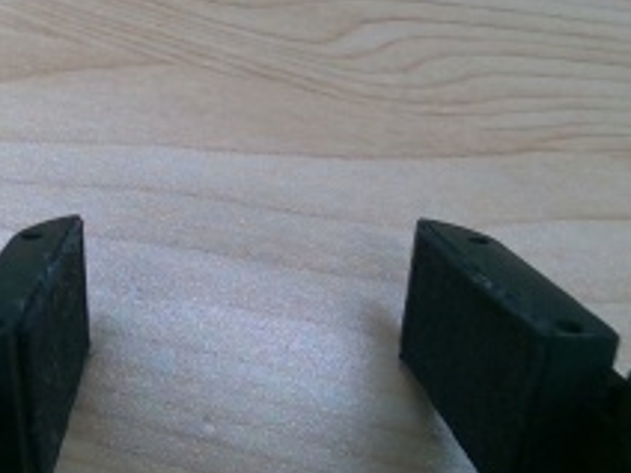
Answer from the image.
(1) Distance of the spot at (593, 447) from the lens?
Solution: The depth of the spot at (593, 447) is 0.074 metres.
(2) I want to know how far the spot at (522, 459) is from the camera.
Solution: The spot at (522, 459) has a depth from the camera of 0.075 metres.
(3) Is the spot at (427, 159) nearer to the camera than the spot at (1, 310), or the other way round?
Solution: When the spot at (1, 310) and the spot at (427, 159) are compared by distance to the camera, the closer is the spot at (1, 310).
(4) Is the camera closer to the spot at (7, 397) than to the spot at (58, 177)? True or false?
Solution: true
